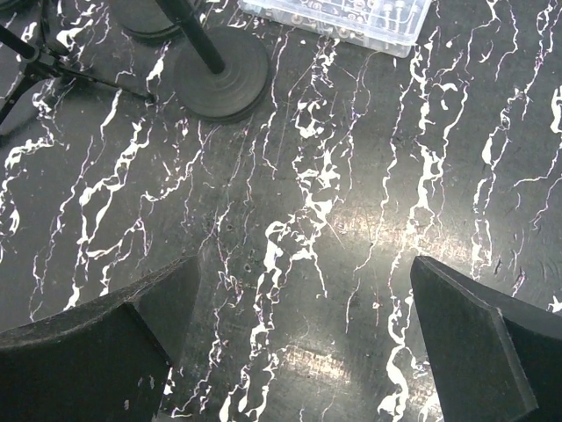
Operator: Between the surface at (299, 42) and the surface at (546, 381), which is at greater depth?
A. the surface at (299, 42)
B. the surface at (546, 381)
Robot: A
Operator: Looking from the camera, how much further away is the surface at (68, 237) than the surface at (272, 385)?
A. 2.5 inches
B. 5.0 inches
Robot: A
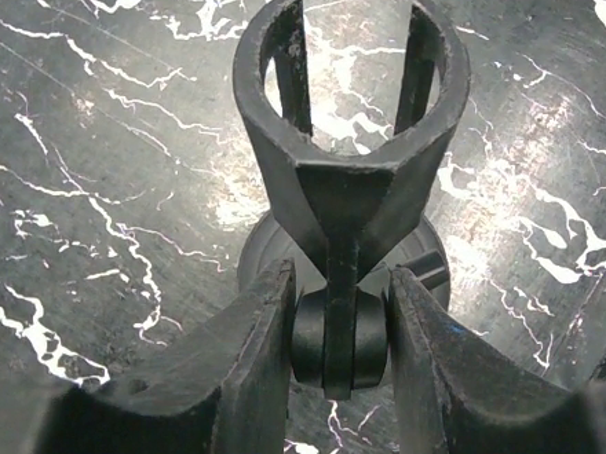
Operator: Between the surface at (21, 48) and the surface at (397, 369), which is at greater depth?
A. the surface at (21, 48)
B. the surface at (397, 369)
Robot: A
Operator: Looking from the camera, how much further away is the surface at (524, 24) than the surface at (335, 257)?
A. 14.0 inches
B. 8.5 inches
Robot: B
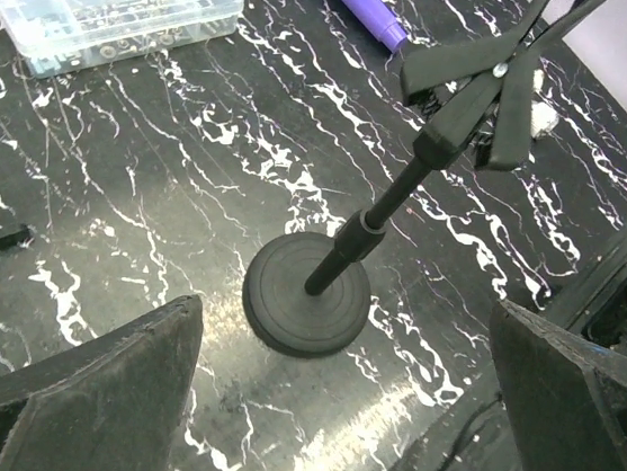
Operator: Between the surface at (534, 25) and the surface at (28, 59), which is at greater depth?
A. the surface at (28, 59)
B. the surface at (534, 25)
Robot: A
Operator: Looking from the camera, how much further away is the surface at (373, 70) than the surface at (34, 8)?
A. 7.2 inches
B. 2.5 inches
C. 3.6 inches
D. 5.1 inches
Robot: D
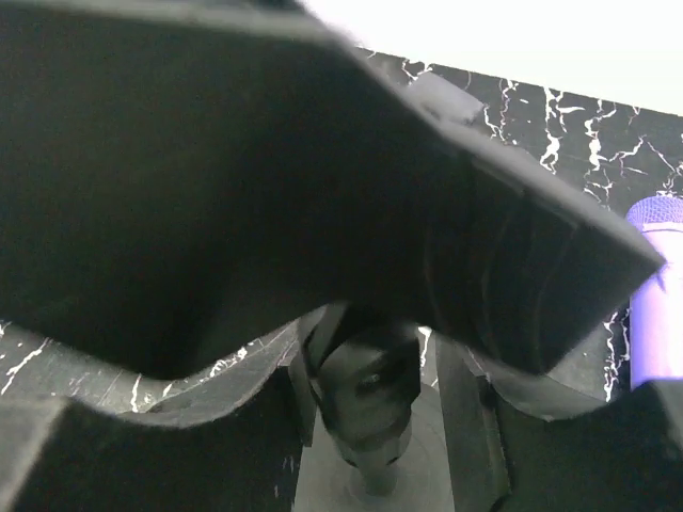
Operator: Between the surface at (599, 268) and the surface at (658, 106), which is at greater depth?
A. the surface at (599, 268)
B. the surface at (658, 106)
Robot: B
